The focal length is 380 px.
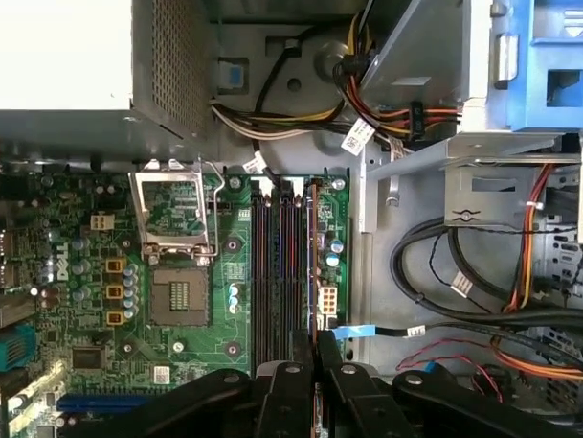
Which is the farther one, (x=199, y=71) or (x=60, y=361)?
(x=60, y=361)

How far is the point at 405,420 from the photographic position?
0.272 feet

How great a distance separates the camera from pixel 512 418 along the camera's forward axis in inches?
3.38

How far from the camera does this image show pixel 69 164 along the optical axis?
26.8 centimetres

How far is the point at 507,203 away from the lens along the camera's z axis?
0.734ft

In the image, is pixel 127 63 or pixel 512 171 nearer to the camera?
pixel 127 63

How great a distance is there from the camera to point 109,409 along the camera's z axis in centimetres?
26.1

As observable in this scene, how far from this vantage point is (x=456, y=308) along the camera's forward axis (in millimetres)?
280

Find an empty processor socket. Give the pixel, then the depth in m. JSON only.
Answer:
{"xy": [176, 296], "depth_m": 0.266}

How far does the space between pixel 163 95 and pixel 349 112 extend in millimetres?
149

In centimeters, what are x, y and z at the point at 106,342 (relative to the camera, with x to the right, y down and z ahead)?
(-13.3, 8.9, 26.7)

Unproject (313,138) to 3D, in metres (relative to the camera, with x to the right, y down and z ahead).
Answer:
(0.016, -0.058, 0.275)

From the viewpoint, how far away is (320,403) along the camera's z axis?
0.128 metres

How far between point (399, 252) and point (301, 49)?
16.1cm

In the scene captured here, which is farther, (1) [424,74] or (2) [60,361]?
(2) [60,361]

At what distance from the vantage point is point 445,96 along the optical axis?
23.4cm

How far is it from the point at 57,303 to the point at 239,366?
13.8 centimetres

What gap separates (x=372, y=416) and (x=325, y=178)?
0.639 ft

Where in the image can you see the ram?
(311, 259)
